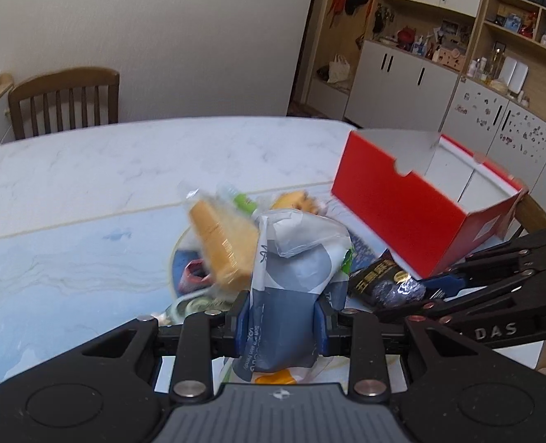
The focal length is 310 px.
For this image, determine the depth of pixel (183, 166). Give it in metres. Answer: Around 0.473 metres.
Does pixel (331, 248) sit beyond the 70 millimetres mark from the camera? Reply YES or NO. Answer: YES
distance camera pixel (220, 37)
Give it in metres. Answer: Around 1.132 metres.
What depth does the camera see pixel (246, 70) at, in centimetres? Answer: The depth is 129.4 centimetres.
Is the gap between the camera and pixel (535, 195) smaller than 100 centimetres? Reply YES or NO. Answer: NO
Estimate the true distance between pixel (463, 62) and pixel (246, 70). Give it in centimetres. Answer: Straight line: 166.7 centimetres.
